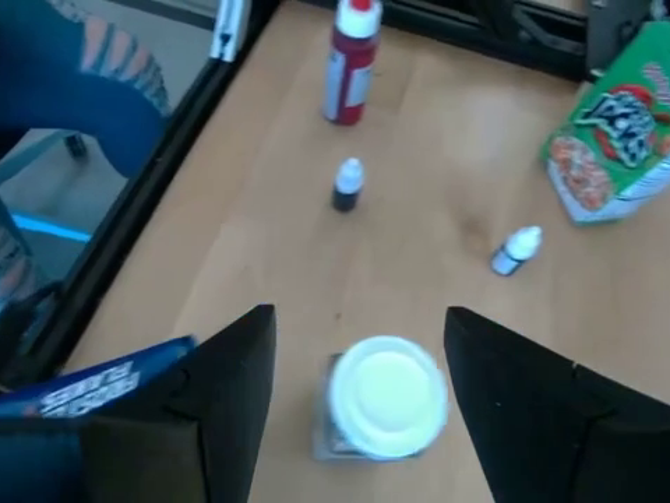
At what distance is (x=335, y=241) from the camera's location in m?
0.32

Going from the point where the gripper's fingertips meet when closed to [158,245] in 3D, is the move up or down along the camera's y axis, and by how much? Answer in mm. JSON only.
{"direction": "up", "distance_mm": 22}

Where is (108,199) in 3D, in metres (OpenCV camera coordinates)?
(-0.630, -0.145, 1.237)

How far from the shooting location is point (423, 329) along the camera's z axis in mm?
299

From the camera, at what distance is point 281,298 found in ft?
0.98

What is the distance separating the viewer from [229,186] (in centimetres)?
33.4

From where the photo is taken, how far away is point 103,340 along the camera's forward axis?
0.27 meters

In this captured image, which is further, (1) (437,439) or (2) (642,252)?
(2) (642,252)

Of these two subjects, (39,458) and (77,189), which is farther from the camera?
(77,189)

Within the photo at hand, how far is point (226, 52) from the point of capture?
388 mm

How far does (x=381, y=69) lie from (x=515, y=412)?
0.39 metres

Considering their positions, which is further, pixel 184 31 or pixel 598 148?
pixel 184 31

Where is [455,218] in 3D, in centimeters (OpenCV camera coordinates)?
(9.0, -2.5, 34.2)

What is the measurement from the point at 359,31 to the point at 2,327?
10.77 inches

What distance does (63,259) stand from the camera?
1.13m

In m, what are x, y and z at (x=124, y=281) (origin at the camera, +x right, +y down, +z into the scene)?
(-0.137, 0.020, 0.291)

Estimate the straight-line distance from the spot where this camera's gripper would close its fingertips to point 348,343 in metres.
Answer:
0.18

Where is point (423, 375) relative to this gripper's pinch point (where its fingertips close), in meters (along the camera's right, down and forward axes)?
(0.026, 0.029, 0.066)

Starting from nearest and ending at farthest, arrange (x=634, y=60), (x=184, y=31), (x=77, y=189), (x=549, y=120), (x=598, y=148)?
(x=634, y=60), (x=598, y=148), (x=549, y=120), (x=77, y=189), (x=184, y=31)

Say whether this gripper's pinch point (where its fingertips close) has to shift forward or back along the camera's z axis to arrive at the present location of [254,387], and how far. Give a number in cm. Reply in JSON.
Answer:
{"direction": "back", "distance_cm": 2.7}

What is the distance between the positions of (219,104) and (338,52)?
0.12m

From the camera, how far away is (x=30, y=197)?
121.1cm

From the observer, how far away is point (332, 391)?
0.17m

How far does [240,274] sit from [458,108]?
0.24 meters

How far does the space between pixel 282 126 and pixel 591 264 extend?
25.8cm

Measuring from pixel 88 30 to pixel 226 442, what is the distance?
83.0cm

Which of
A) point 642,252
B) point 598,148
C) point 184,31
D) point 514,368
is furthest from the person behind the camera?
point 184,31
